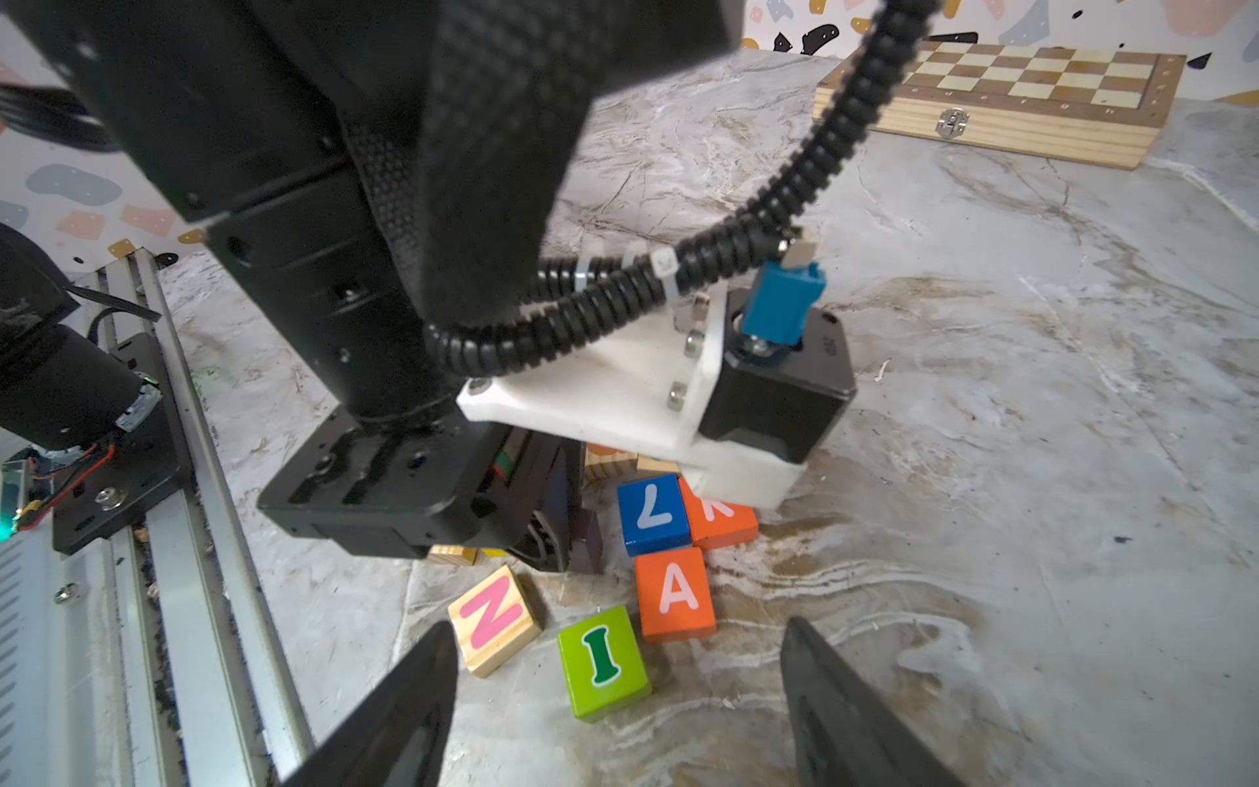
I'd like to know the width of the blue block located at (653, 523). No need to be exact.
0.03 metres

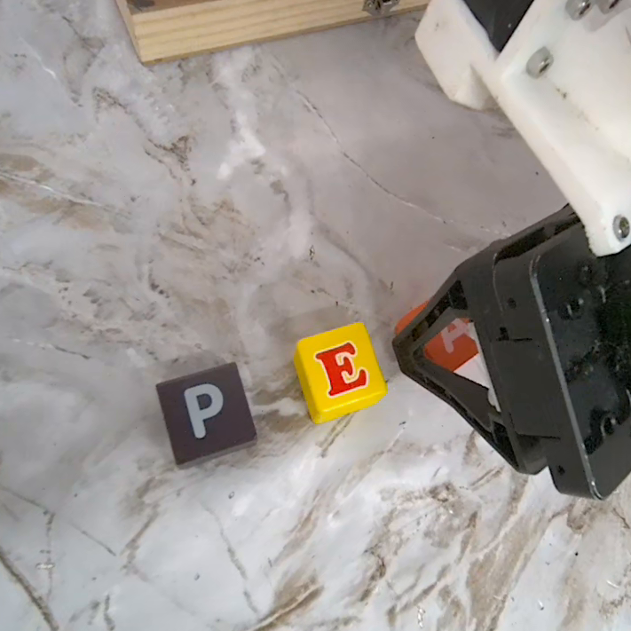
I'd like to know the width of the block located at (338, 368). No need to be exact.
0.03 metres

